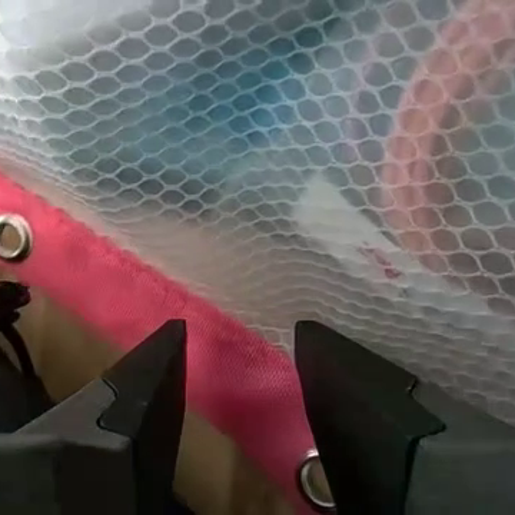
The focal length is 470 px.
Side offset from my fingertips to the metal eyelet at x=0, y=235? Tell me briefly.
For the metal eyelet at x=0, y=235: 2.8 inches to the left.
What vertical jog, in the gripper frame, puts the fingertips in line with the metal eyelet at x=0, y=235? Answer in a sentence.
Nudge it 0.6 inches up.
